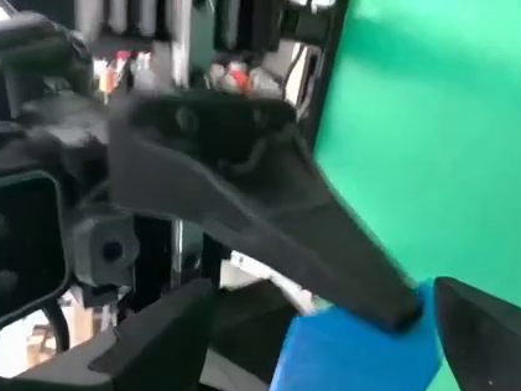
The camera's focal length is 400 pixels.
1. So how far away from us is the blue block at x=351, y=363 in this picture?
8.0 centimetres.
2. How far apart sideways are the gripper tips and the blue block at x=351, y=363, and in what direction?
Right: 0.3 centimetres.
